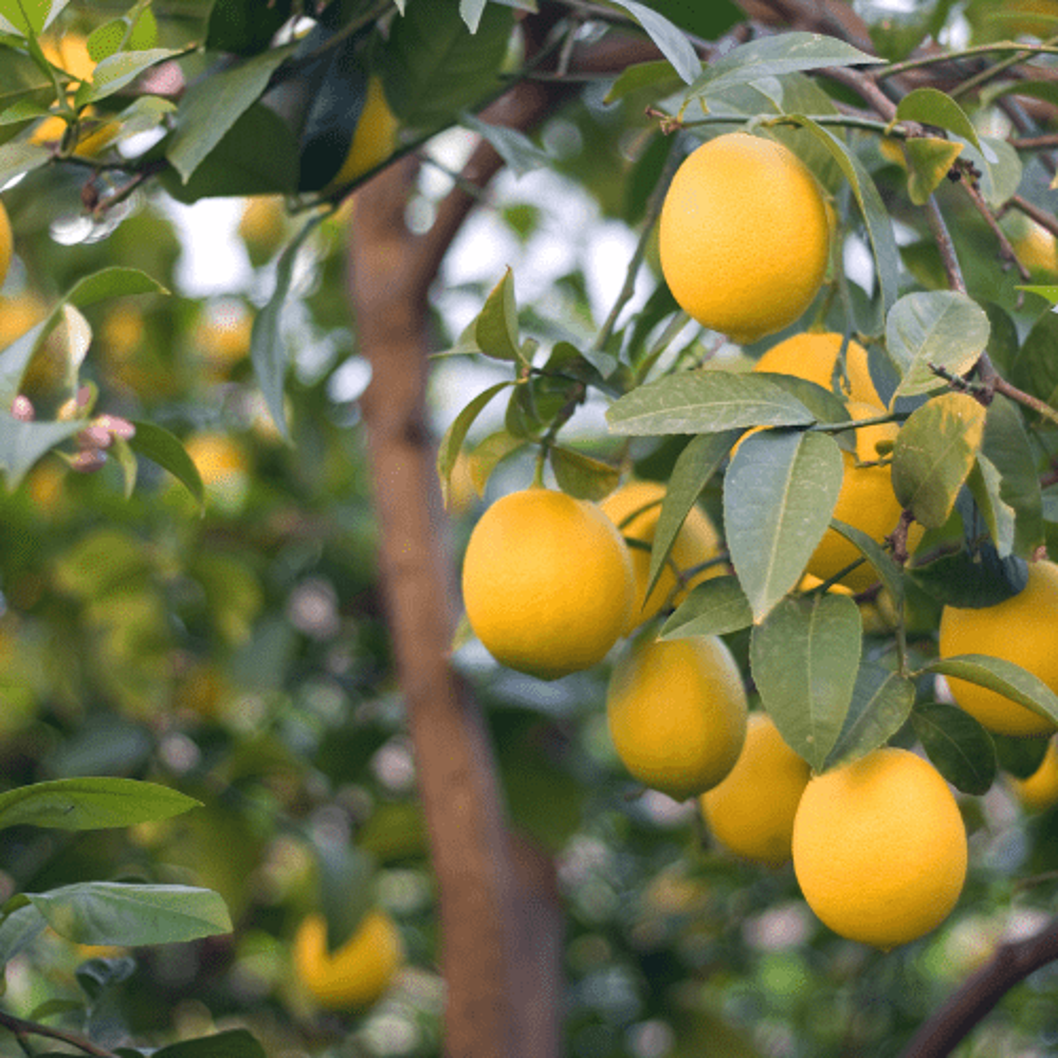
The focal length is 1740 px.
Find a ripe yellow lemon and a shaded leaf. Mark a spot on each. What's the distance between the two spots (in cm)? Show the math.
Ripe yellow lemon: at (743, 235), depth ≈ 62.5 cm
Shaded leaf: at (809, 669), depth ≈ 57.9 cm
Difference across the image ≈ 15.3 cm
Depth difference = 62.5 − 57.9 = 4.6 cm
Straight-line distance = √(difference across the image² + depth difference²) = √(15.3² + 4.6²) = 16.0 cm
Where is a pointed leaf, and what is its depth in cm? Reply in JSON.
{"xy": [132, 913], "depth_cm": 63.6}
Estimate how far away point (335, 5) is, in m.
0.731
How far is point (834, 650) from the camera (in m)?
0.581
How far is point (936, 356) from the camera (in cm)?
59.0
